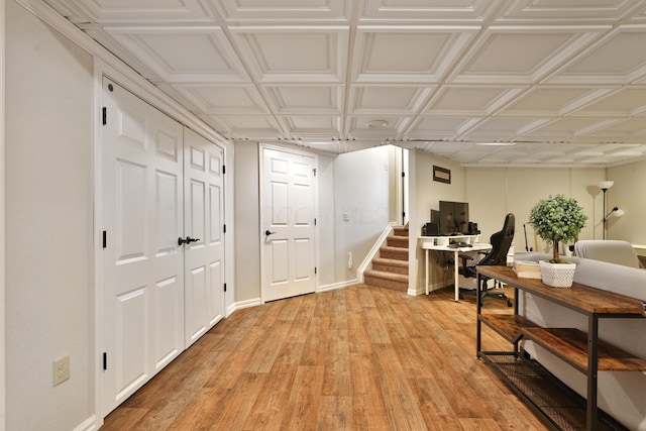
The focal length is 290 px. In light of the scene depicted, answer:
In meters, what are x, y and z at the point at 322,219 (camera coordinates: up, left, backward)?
(-0.07, 0.01, -4.72)

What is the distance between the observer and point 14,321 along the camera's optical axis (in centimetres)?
123

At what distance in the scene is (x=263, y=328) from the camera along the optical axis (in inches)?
123

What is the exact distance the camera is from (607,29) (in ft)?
5.13

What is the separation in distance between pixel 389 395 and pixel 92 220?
213cm

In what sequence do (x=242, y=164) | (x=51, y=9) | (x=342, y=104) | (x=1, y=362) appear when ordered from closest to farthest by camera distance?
(x=1, y=362) → (x=51, y=9) → (x=342, y=104) → (x=242, y=164)

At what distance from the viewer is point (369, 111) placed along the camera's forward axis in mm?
2775

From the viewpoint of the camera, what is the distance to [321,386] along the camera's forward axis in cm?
204

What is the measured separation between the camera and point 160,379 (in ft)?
7.11

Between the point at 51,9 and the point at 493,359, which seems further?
the point at 493,359

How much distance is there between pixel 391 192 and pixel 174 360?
4783mm

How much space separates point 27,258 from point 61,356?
1.76 feet

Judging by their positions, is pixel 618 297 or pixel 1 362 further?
pixel 618 297

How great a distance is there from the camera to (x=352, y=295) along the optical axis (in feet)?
14.6

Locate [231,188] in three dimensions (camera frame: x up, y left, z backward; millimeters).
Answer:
(351, 1176, -3717)

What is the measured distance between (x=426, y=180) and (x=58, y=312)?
4.63 meters

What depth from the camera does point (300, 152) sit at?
4.39 metres

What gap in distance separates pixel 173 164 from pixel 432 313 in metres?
3.34

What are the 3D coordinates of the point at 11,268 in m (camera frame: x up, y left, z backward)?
(-0.23, 1.32, -1.22)

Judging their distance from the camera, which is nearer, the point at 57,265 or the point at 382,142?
the point at 57,265

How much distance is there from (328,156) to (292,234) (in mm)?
1476

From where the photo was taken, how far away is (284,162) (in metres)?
4.20

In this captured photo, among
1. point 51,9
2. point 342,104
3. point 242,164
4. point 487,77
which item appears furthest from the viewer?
point 242,164
